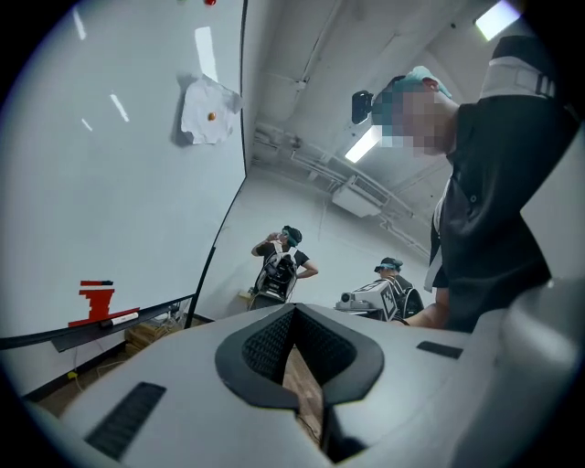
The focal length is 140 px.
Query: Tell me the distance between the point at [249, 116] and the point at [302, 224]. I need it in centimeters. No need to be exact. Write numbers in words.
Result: two hundred centimetres
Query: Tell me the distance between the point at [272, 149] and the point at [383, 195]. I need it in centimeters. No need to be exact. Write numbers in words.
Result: two hundred twenty-six centimetres
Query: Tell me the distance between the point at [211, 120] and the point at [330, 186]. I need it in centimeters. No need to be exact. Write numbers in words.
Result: two hundred seventy-eight centimetres
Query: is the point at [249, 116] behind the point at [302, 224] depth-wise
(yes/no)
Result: no
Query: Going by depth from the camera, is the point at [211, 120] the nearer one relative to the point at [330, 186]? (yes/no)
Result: yes
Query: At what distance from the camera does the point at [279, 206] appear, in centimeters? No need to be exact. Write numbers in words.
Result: two hundred sixty-three centimetres
